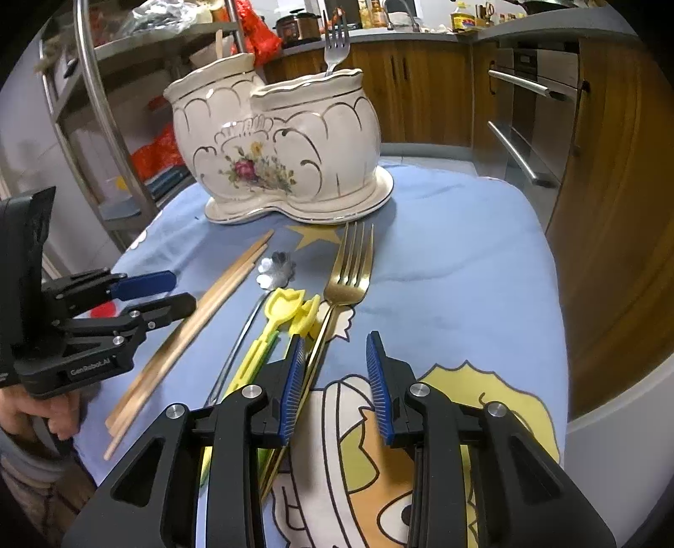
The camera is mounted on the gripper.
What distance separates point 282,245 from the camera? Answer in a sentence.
The distance between the lens and point 282,245 is 205 millimeters.
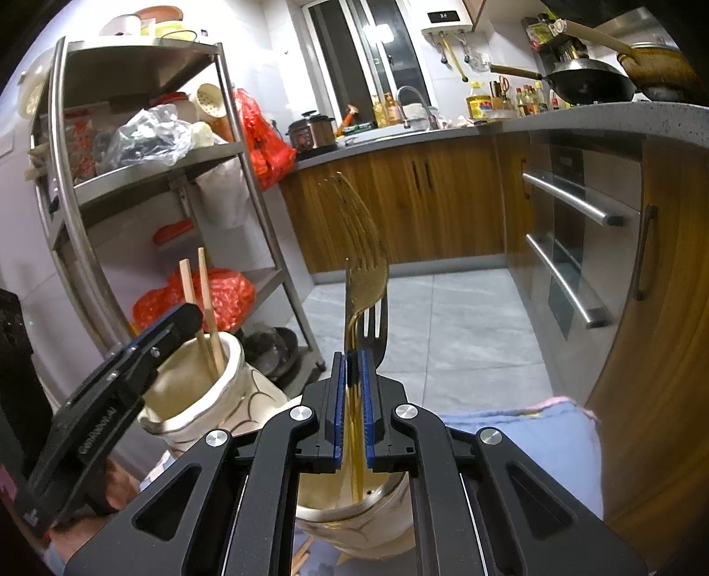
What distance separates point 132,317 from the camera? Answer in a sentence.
The distance between the lens and point 132,317 is 648 millimeters.
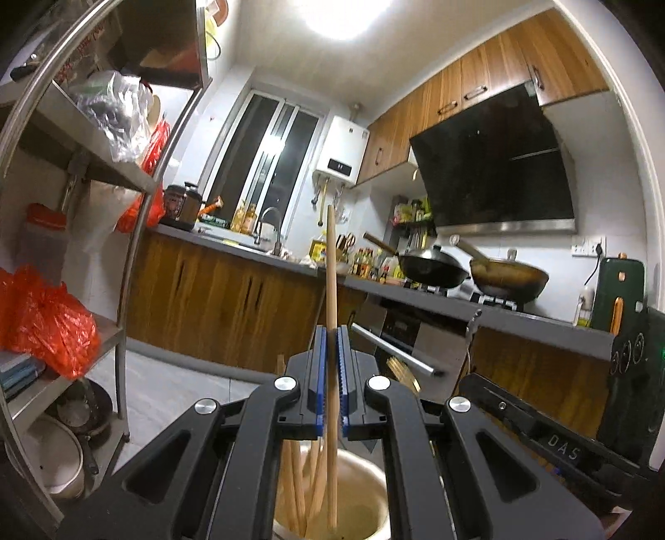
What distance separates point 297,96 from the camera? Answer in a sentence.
The distance between the lens and point 297,96 is 1978 millimeters.
